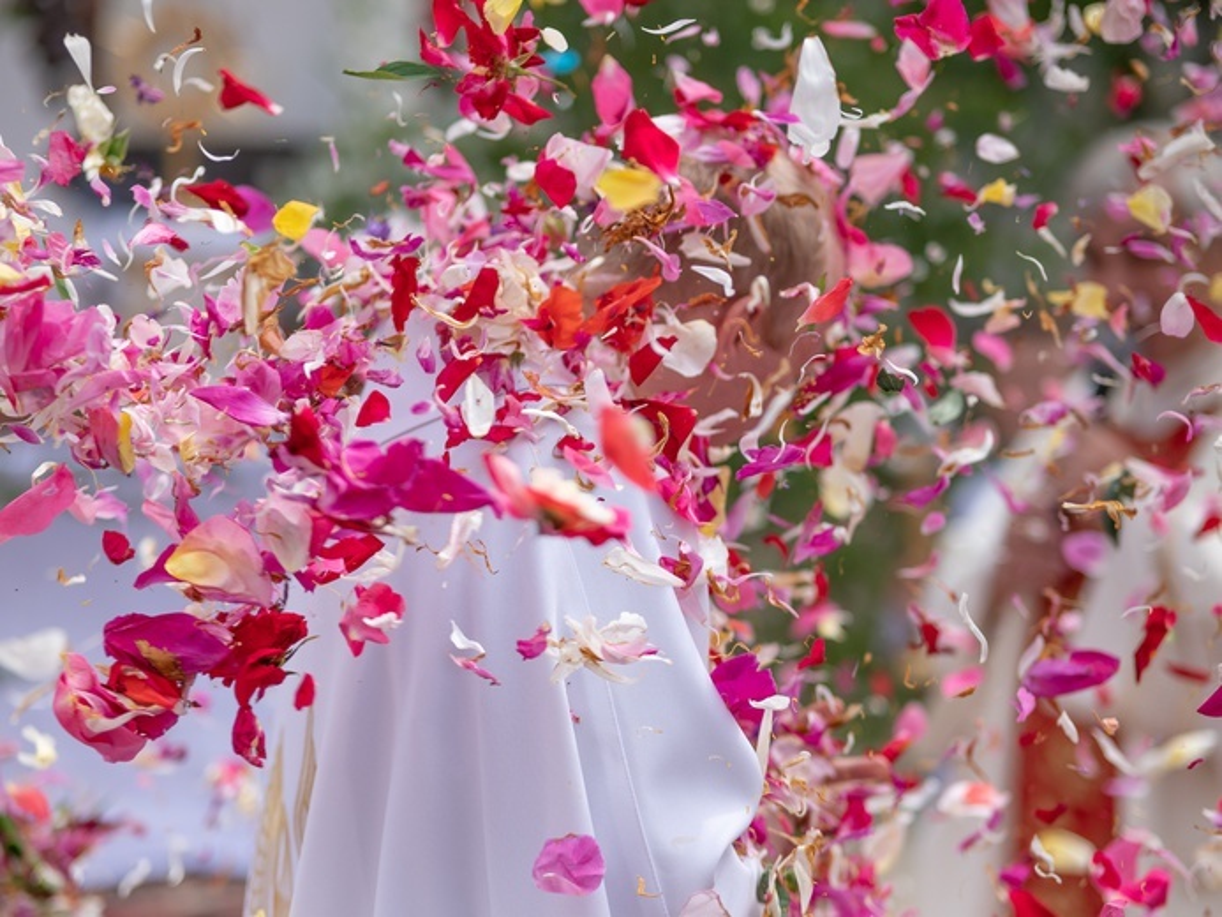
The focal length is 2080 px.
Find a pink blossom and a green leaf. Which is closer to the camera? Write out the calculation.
Pink blossom: pixel (556, 503), depth ≈ 98.4 cm
Green leaf: pixel (401, 71), depth ≈ 123.7 cm
Compare the depths: 98.4 < 123.7
Closer to the camera: pink blossom
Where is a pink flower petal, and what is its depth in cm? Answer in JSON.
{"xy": [240, 404], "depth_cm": 114.2}
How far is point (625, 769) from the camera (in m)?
1.197
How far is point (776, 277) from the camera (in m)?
1.443
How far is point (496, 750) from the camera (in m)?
1.179
